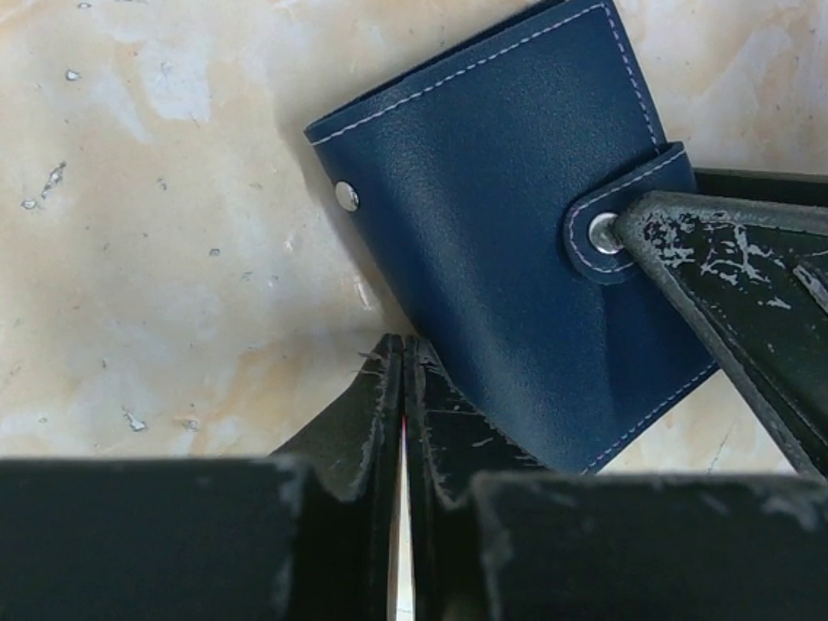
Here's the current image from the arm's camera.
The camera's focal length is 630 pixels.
Q: Are my finger tips less than 20 mm off from the wallet at <495, 153>? Answer yes or no.
A: no
